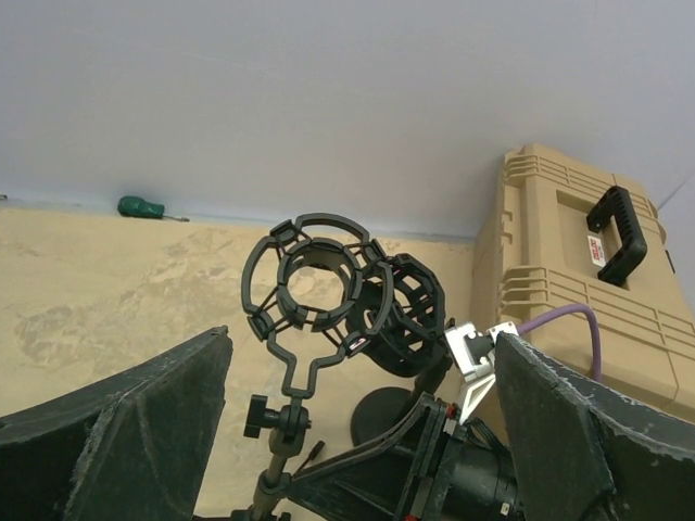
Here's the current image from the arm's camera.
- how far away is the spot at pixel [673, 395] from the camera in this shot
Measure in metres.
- Maybe 0.412 metres.
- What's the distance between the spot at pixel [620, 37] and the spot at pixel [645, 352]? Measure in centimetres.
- About 45.4 centimetres.
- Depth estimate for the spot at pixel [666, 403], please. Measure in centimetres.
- 41.4 centimetres, roughly.
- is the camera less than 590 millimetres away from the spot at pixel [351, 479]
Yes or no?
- yes
